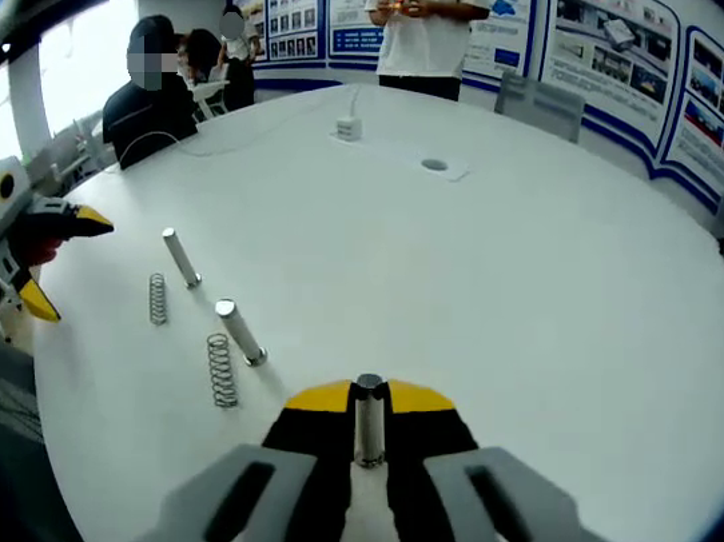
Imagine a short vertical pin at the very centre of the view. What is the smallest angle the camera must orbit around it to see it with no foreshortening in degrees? 46
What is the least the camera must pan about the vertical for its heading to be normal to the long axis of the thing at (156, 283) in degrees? 57
